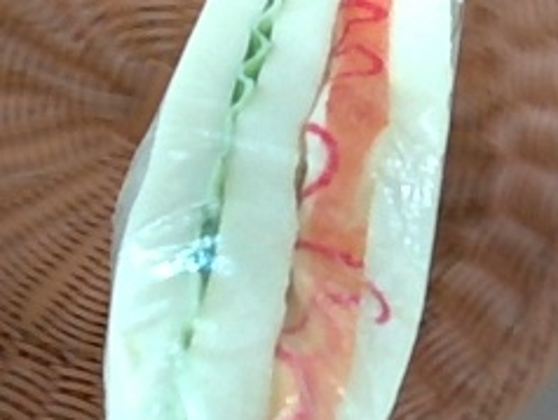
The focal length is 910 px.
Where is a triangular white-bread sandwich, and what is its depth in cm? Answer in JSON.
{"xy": [270, 263], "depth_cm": 14.1}
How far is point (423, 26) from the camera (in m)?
0.173
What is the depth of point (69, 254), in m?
0.341
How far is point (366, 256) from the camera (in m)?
0.148
